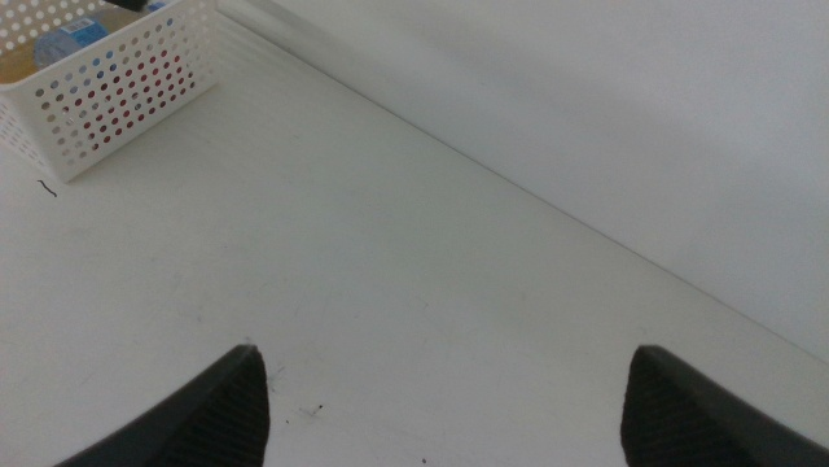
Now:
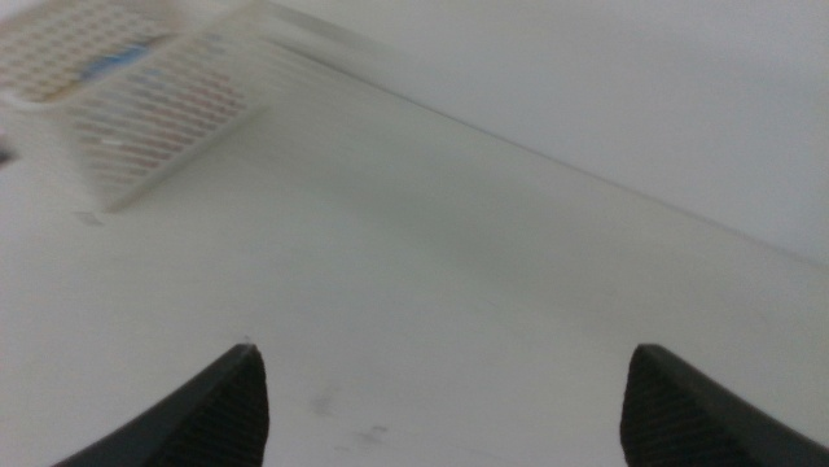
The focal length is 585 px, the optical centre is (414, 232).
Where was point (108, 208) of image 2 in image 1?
[63, 180]
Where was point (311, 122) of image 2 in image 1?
[260, 106]
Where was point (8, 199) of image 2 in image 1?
out of view
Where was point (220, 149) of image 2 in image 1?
[172, 127]
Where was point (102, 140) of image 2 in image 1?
[60, 117]
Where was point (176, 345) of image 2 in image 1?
[133, 316]
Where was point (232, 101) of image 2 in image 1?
[184, 78]
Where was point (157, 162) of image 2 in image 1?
[110, 136]
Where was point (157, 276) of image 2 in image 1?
[113, 251]
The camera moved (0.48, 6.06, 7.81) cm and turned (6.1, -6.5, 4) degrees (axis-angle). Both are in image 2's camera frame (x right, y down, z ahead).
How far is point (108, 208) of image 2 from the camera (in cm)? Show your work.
Match in image 1: (63, 180)
Lens distortion: small
Without the rotation = (63, 180) rotated by (-6.1, 6.5, -4) degrees = (148, 265)
Parallax in y = 265 - 208 = 57 px
Pixels from centre = 265 - 232 = 33 px
Depth = (focal length × move down - pixels from centre × move ahead) / parallax = (585 × 6.06 - 33 × 7.81) / 57 = (3545.1 - 257.73) / 57 = 3287.37 / 57 = 57.7 cm
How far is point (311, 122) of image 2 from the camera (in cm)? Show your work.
Match in image 1: (260, 106)
Lens distortion: small
Without the rotation = (260, 106) rotated by (-6.1, 6.5, -4) degrees = (325, 180)
Parallax in y = 180 - 122 = 58 px
Pixels from centre = 180 - 232 = -52 px
Depth = (focal length × move down - pixels from centre × move ahead) / parallax = (585 × 6.06 - (-52) × 7.81) / 58 = (3545.1 - (-406.12)) / 58 = 3951.22 / 58 = 68.1 cm
